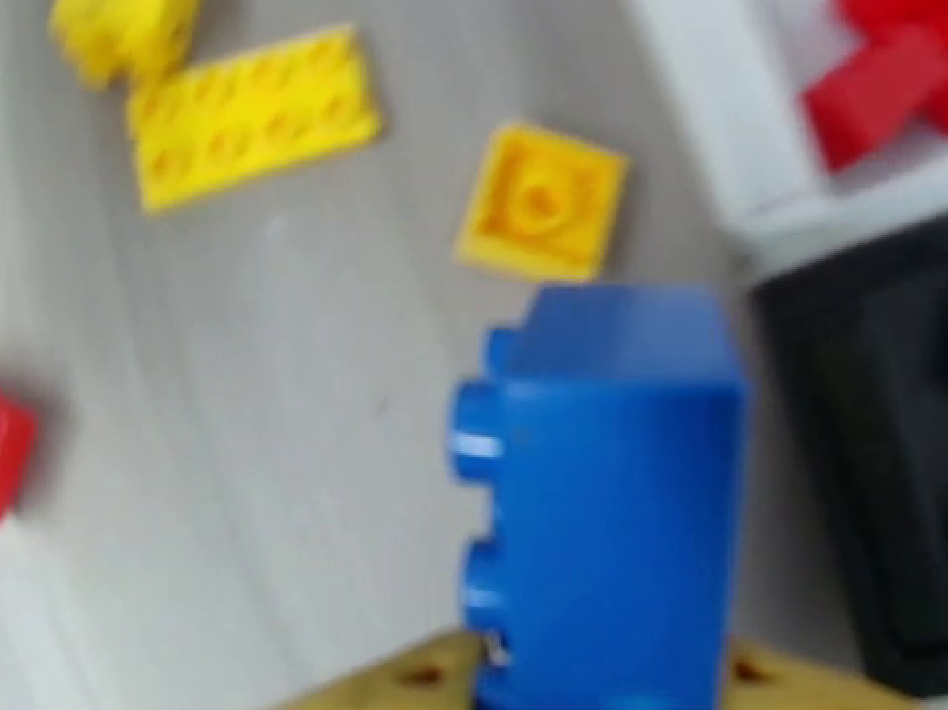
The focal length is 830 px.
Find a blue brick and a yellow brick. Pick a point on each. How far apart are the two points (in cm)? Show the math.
Blue brick: at (600, 428), depth ≈ 6.3 cm
Yellow brick: at (541, 216), depth ≈ 20.4 cm
Difference in the image plane ≈ 2.7 cm
Depth difference = 20.4 - 6.3 = 14.1 cm
Distance = sqrt(difference in the image plane^2 + depth difference^2) = sqrt(2.7^2 + 14.1^2) = 14.4 cm
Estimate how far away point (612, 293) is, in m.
0.086
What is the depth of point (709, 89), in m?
0.204
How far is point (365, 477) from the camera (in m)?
0.196
